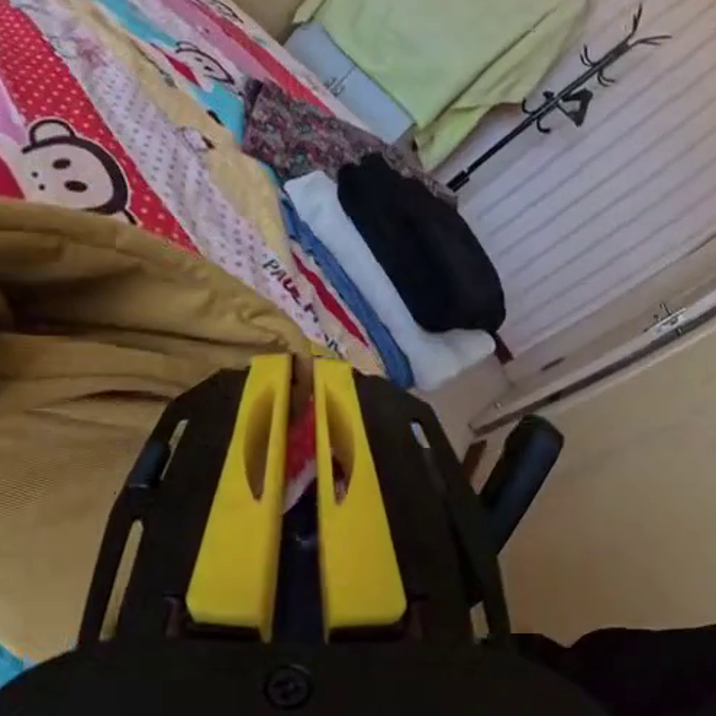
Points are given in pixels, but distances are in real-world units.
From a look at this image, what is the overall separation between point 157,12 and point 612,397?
2.02 m

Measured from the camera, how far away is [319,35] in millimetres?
1797

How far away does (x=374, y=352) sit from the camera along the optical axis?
0.58 meters

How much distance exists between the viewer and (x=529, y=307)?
2.71 meters

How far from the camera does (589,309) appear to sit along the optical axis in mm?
2510

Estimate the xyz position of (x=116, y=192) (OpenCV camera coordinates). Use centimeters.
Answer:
(-27.6, -19.8, 40.3)

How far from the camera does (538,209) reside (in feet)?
7.55

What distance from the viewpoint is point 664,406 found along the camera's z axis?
1219 millimetres

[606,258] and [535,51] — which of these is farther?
[606,258]

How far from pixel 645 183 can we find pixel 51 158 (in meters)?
2.67

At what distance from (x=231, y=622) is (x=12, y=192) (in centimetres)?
46.9

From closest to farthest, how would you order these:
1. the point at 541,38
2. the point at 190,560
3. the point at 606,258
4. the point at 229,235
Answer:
the point at 190,560
the point at 229,235
the point at 541,38
the point at 606,258

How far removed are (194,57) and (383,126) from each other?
4.674ft

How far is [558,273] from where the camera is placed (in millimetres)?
2484

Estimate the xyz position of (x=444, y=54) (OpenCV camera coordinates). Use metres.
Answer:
(0.460, -1.468, 1.675)

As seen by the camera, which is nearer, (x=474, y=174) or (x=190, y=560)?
(x=190, y=560)

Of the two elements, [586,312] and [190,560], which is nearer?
[190,560]

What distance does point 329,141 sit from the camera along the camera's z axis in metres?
0.79

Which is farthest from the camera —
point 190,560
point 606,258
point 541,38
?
point 606,258

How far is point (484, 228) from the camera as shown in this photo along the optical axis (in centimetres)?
251.3

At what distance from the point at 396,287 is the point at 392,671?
55.4 cm

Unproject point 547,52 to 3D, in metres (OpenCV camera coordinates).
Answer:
(1.012, -1.541, 1.653)

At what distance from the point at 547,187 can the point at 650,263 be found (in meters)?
0.79
